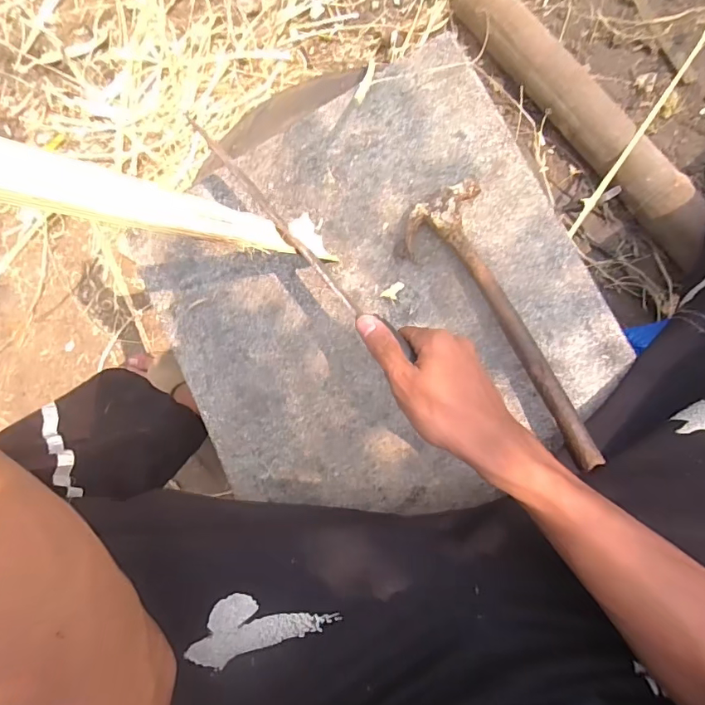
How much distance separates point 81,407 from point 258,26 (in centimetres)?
71.0

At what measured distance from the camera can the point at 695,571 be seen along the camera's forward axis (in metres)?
0.30

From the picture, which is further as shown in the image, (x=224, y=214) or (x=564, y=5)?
(x=564, y=5)

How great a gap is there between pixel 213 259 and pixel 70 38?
2.440 feet

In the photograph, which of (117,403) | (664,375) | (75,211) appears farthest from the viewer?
(117,403)

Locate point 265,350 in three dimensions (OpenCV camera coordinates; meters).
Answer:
(-0.099, -0.002, 0.542)

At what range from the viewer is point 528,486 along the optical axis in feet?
1.04

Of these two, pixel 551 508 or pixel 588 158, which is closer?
pixel 551 508

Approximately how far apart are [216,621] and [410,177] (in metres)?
0.46

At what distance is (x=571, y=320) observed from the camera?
483 mm

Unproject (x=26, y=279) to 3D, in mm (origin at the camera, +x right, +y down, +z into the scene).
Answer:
(-628, -140, 914)

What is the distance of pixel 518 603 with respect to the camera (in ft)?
1.19

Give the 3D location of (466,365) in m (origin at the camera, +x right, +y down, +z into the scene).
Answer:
(0.086, 0.010, 0.356)

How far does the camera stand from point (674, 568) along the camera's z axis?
0.29m

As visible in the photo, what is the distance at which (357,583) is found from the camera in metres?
0.37

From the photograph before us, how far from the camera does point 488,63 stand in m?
0.78

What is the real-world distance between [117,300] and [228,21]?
0.54 m

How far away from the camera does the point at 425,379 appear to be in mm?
346

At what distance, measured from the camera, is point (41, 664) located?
0.20 m

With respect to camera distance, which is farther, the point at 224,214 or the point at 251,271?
the point at 251,271

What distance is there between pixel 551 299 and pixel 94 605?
0.45m

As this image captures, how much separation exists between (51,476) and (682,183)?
0.83 m

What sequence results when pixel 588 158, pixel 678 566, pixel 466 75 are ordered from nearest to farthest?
pixel 678 566 → pixel 466 75 → pixel 588 158
